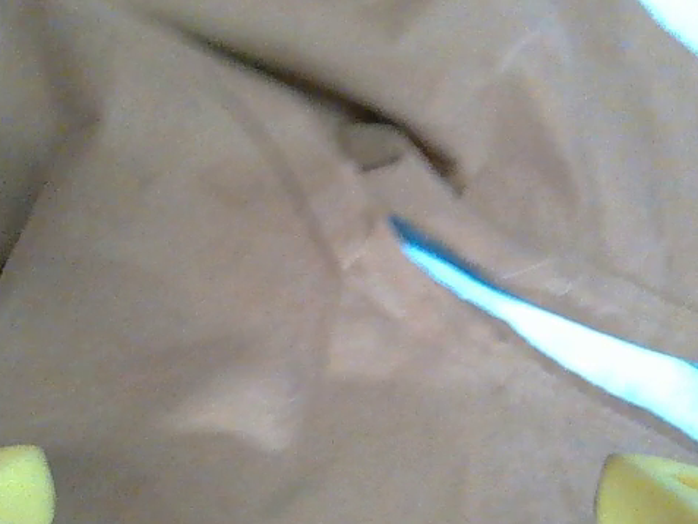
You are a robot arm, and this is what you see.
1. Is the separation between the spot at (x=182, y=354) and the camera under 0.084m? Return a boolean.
False
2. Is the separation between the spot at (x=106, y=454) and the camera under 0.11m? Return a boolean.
False
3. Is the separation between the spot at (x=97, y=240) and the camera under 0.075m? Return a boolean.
False
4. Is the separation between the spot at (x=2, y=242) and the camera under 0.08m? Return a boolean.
False
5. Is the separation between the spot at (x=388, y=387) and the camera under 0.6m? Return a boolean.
True
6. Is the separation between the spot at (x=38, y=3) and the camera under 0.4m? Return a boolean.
True
